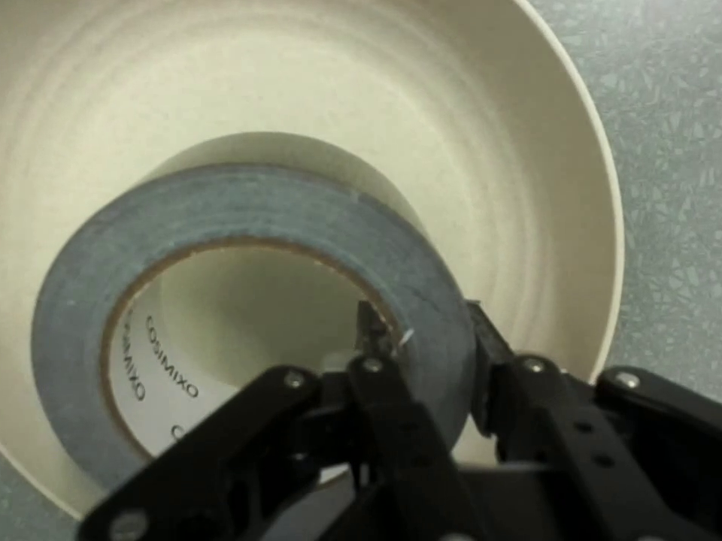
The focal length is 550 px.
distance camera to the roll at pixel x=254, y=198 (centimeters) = 13.3
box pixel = no box in view
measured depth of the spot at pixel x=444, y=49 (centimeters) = 19.6
